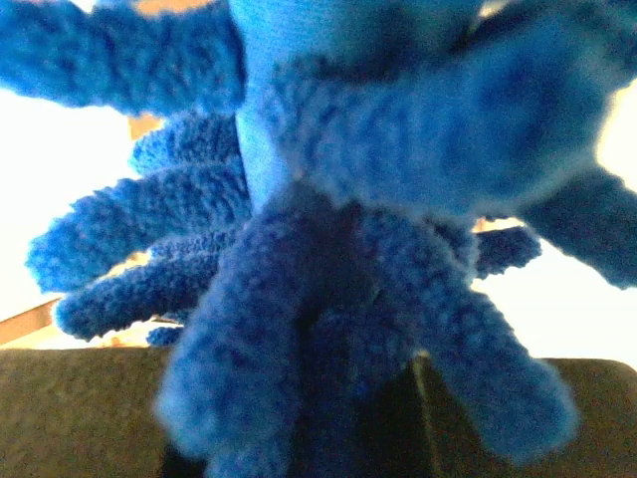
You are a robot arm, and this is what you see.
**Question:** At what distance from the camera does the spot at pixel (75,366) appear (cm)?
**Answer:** 3.4 cm

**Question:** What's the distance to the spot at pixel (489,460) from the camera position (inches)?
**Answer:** 1.3 in

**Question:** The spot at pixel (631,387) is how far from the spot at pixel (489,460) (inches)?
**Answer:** 0.5 in

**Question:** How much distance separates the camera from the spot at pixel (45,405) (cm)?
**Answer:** 3.2 cm

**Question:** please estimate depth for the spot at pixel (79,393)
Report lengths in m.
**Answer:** 0.032 m

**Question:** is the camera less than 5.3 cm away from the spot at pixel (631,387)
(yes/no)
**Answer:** yes

